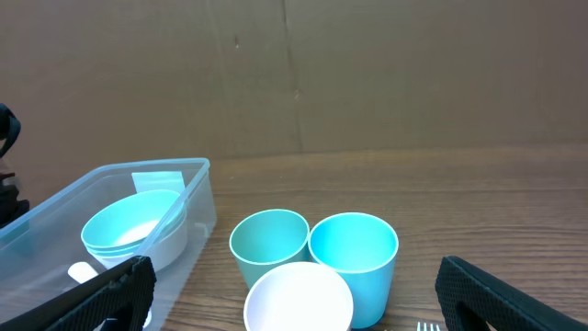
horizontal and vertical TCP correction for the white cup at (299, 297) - right by 0 inches and down by 4 inches
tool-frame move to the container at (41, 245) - left by 12 inches, down by 6 inches and forward by 8 inches
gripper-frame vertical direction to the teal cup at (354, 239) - down
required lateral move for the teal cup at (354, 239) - right
